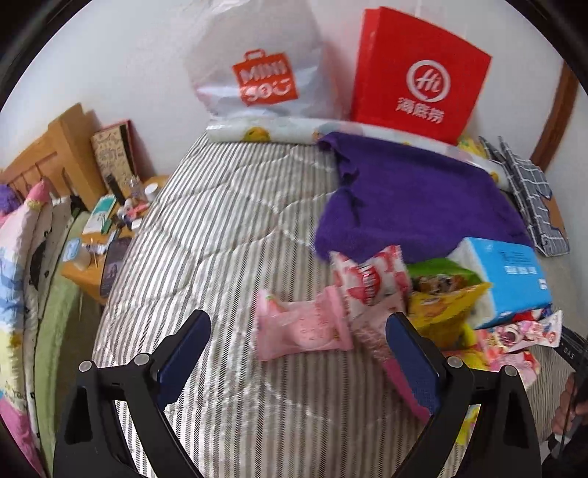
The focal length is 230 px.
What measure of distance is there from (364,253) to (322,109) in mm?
264

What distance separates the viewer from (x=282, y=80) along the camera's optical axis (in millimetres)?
272

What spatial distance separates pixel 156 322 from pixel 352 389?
0.176 meters

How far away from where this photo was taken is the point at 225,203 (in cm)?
25.9

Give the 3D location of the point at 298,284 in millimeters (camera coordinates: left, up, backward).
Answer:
(0, -31, -203)

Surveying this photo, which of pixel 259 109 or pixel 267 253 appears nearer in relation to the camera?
pixel 267 253

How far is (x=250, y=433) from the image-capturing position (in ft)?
0.405

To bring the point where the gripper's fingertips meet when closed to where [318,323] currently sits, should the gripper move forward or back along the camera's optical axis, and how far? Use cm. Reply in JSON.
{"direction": "forward", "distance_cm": 2.9}

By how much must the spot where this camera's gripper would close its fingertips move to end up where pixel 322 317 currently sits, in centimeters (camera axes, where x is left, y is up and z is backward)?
(-1.8, -1.5, -3.2)

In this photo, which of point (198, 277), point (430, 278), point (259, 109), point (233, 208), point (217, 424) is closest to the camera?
point (217, 424)

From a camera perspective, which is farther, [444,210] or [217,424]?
[444,210]

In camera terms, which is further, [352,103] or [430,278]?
[352,103]

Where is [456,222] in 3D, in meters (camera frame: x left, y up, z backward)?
(-0.226, 0.040, -0.265)

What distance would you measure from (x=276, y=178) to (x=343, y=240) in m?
0.143

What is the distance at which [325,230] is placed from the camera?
20.5 cm

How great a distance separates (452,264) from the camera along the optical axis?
0.551 feet

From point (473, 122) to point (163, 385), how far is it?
27.96 inches

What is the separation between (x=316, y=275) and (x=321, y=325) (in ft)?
0.194

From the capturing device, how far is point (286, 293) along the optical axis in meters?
0.196

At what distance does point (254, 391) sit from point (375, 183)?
28.6 centimetres

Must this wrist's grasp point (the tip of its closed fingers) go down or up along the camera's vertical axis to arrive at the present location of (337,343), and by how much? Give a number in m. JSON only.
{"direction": "down", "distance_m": 0.037}

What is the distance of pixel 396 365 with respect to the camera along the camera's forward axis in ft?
0.456

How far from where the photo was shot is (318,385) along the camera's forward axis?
150 millimetres

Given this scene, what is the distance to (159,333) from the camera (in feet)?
0.530

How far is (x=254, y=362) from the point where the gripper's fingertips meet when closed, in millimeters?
68

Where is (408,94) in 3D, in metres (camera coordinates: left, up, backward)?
(-0.194, 0.276, -0.296)

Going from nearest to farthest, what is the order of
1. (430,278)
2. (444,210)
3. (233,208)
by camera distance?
(430,278) → (233,208) → (444,210)
